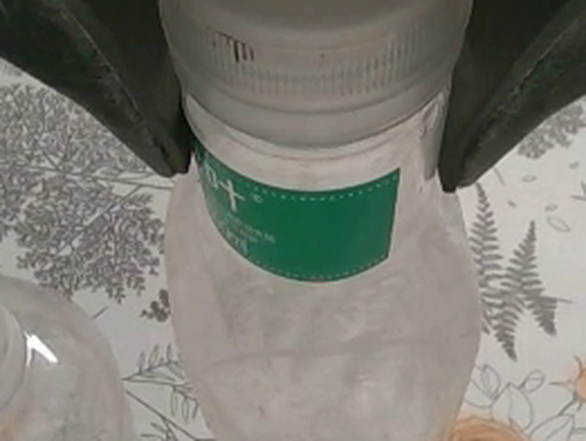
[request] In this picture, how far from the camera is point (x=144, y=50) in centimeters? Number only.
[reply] 10.7
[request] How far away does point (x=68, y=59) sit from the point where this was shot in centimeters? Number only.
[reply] 9.2
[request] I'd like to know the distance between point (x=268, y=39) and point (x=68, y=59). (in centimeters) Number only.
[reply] 2.3
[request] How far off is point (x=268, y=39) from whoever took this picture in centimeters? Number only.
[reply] 10.3
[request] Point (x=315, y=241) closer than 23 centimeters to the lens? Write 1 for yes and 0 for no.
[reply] 1
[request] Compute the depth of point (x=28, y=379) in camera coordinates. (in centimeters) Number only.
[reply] 18.2
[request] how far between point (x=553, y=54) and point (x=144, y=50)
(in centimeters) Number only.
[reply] 4.8
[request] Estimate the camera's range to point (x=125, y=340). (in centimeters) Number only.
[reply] 32.9
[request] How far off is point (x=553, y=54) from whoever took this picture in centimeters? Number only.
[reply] 8.9
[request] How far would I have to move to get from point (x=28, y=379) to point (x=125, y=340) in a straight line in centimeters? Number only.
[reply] 14.8
